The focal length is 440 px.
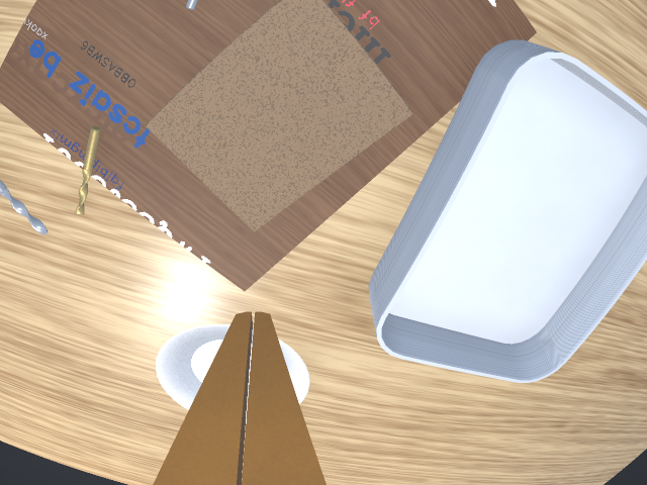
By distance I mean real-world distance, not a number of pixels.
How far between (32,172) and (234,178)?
0.626ft

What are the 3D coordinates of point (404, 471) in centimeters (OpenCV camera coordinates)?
(12.9, 34.7, 60.3)

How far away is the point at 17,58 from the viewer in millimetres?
272

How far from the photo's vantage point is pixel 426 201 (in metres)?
0.33

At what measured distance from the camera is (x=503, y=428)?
0.56 meters

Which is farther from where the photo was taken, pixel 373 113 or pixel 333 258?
pixel 333 258

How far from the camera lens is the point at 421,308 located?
41.9 cm

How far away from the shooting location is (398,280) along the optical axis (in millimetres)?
339

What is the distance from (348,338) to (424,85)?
0.844 feet

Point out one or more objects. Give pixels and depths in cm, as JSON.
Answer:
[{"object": "box", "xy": [279, 110], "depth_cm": 29.2}, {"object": "bin", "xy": [527, 218], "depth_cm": 37.0}]

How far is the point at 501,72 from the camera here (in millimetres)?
264

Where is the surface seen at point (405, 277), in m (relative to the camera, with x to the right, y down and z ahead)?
(0.063, 0.026, 0.329)

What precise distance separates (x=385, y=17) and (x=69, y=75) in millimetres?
243

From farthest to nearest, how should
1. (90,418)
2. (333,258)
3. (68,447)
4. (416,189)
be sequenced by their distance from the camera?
(68,447), (90,418), (333,258), (416,189)

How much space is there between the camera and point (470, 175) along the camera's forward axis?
34.6cm

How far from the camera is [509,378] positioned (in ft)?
1.33

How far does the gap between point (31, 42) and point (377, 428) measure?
0.56m

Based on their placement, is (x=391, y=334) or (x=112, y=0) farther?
(x=391, y=334)
